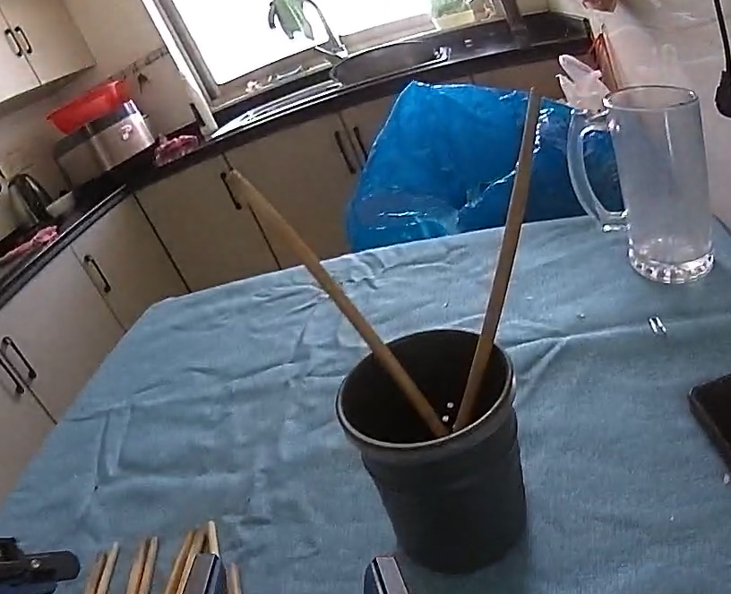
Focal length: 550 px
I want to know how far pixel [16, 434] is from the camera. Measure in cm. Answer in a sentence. Looking through the camera, pixel [16, 434] is about 105.2 cm away.
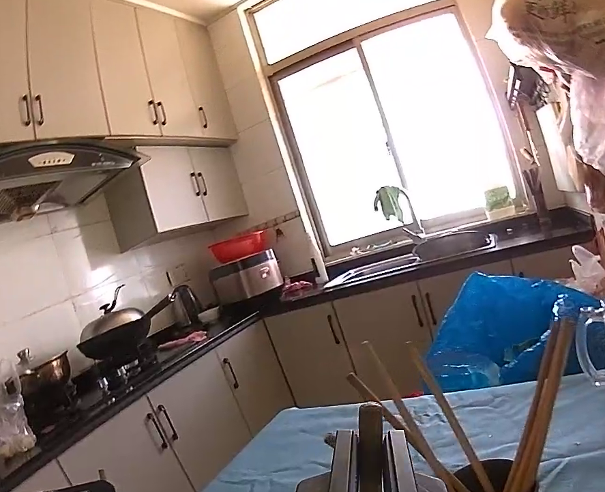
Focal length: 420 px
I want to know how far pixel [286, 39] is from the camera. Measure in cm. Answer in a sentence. Looking through the camera, pixel [286, 39] is about 235.7 cm away.
